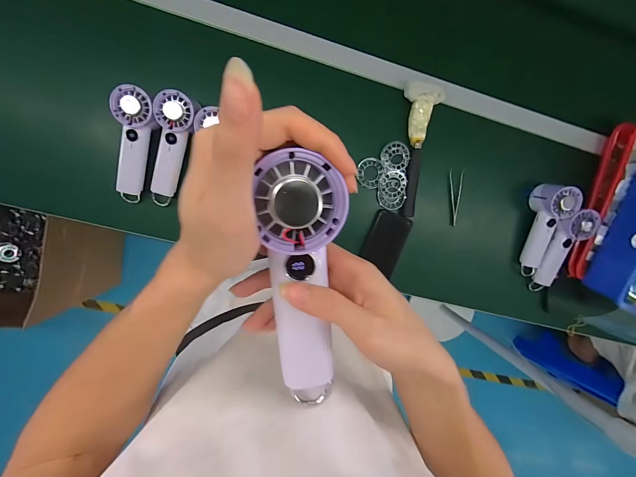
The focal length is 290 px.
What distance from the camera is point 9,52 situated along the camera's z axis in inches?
32.36

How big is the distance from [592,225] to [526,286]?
0.179 m

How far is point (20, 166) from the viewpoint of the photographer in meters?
0.957

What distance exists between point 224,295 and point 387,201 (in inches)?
14.54

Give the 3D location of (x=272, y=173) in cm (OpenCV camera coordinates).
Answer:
(-2.7, -3.9, 17.4)

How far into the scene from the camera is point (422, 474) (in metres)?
0.218

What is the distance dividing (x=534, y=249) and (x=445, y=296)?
22.0 centimetres

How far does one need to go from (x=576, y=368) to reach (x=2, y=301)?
2389 mm

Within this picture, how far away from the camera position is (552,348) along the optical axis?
1489 mm

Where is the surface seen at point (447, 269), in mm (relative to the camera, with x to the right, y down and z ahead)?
(290, 70, 659)

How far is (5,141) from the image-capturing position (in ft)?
2.995

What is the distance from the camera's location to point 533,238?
648 mm

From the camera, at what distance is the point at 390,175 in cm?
58.8

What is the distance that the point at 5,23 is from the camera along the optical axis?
77.7 cm

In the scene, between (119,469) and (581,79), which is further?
(581,79)

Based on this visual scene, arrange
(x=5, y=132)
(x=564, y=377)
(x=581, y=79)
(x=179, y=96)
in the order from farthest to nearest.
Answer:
1. (x=564, y=377)
2. (x=5, y=132)
3. (x=581, y=79)
4. (x=179, y=96)

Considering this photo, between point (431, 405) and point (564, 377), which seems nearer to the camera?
point (431, 405)

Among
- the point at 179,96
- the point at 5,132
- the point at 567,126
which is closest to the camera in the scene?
the point at 179,96

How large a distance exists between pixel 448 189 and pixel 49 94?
1.226 metres

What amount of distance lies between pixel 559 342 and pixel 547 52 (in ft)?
4.519

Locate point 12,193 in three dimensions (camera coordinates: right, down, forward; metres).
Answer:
(-0.999, -0.147, 0.965)

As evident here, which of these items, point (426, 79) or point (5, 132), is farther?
point (5, 132)

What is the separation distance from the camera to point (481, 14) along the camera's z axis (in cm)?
64.8
